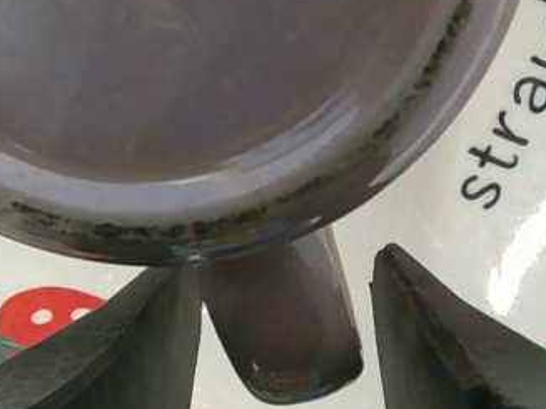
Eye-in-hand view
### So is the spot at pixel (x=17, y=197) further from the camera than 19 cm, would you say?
no

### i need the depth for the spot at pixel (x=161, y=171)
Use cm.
It's 7.7 cm away.

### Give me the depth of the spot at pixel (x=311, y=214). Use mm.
80 mm, roughly.

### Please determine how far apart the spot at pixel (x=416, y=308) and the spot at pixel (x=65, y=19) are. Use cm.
About 6.3 cm.

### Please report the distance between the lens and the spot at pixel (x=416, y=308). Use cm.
Depth: 10.5 cm.

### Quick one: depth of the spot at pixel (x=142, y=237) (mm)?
The spot at pixel (x=142, y=237) sits about 82 mm away.

